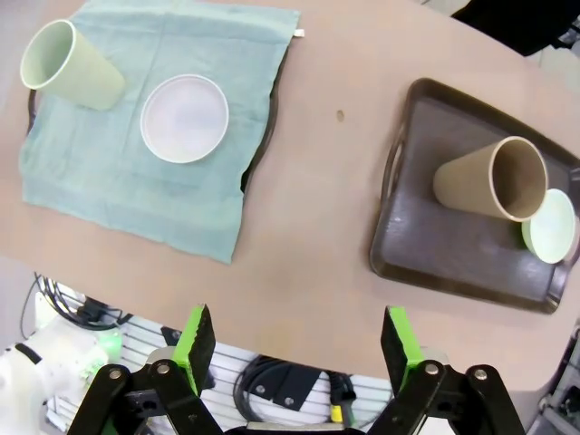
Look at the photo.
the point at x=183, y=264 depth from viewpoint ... 44.5 cm
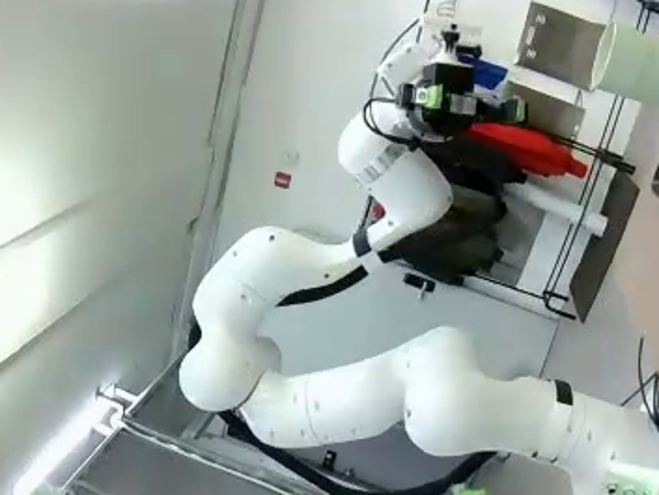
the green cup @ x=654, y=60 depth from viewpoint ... 67.3 cm
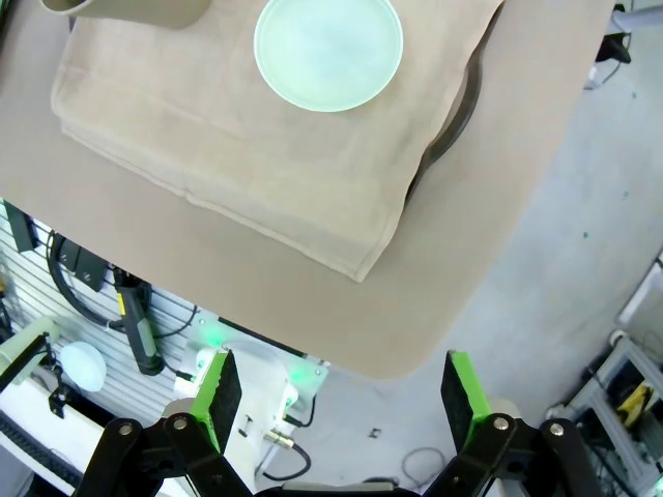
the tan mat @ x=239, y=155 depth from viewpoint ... 33.8 cm
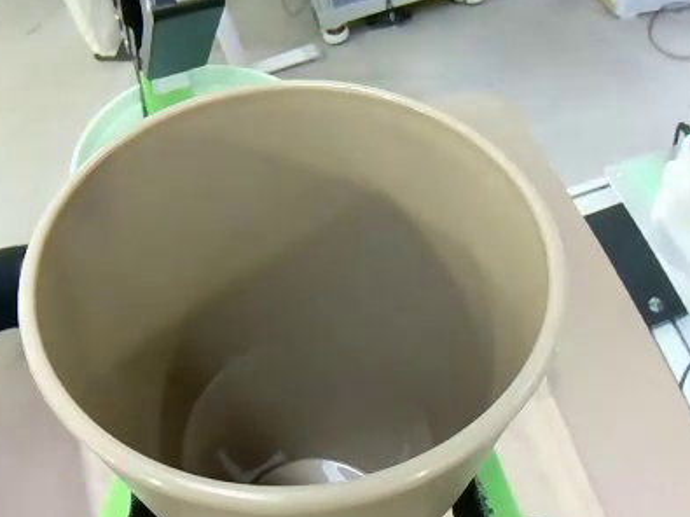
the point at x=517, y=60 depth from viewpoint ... 192.4 cm
